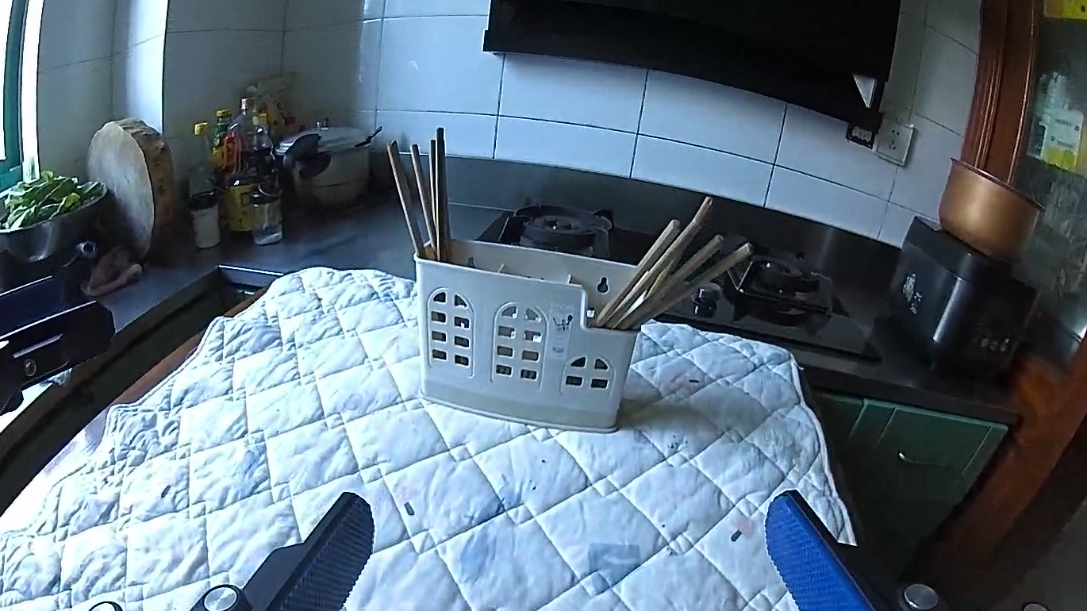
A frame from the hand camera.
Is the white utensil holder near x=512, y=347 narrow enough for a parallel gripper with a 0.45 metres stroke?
yes
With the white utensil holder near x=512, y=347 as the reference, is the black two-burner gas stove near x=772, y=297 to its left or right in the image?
right
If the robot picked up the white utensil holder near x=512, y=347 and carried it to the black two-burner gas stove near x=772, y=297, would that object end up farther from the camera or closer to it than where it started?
farther
